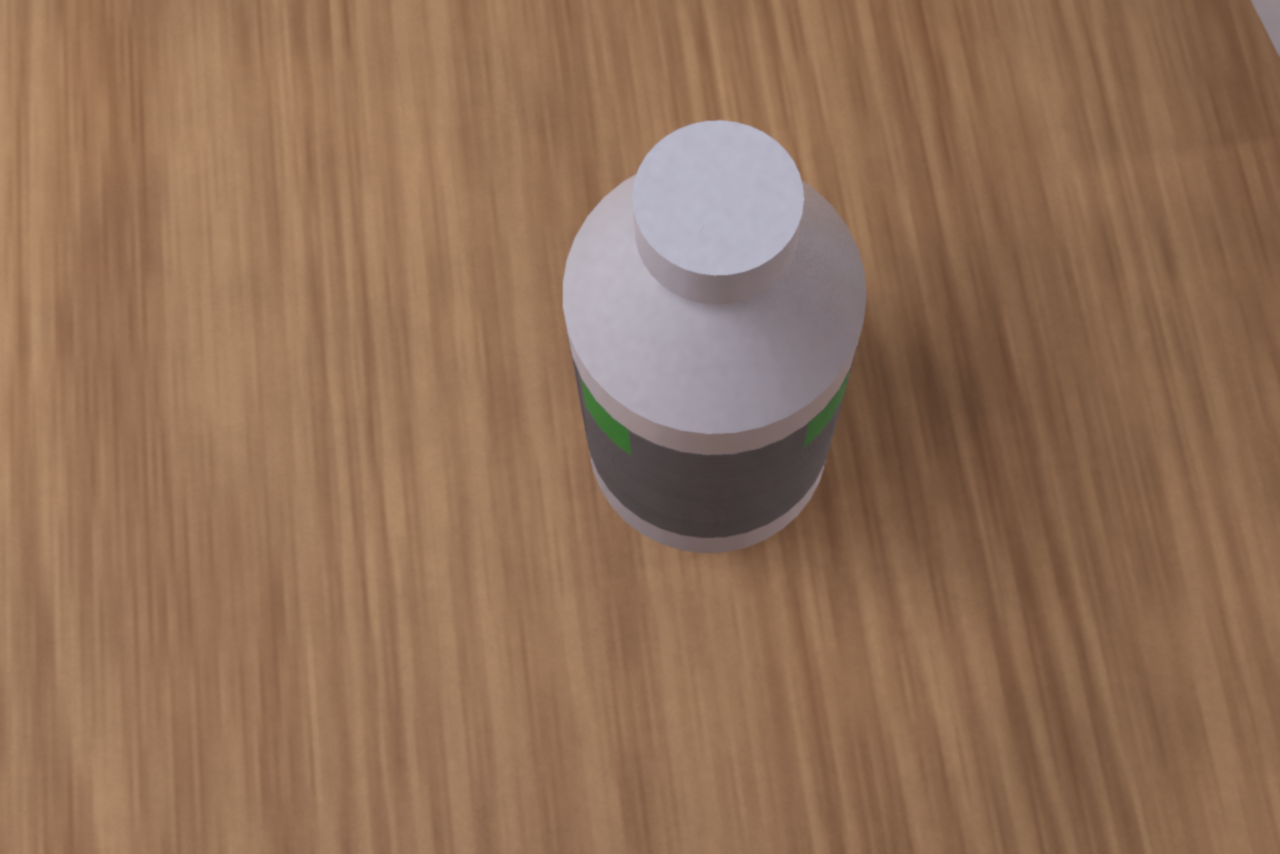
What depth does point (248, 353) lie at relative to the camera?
0.427m

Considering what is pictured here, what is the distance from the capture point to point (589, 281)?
319 millimetres

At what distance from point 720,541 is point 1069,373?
10.1cm

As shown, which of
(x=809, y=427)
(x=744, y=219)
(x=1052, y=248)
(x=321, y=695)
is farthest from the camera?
(x=1052, y=248)

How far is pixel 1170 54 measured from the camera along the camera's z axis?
1.469ft

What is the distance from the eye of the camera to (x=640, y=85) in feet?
1.473

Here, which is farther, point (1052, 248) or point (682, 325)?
point (1052, 248)

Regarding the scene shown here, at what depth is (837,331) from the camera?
318 millimetres

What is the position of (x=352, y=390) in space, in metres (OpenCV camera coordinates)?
(-0.074, -0.009, 0.423)

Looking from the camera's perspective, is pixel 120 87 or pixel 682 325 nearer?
pixel 682 325

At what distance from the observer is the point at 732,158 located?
291 mm

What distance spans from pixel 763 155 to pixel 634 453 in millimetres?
80

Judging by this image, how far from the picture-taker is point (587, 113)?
0.447 meters

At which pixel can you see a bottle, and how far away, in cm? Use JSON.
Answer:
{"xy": [712, 337], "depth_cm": 30.4}

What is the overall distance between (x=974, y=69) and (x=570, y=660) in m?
0.194

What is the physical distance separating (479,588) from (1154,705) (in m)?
0.164

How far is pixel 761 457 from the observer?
0.337 meters

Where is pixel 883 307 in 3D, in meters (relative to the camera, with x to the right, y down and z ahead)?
(0.063, -0.031, 0.426)
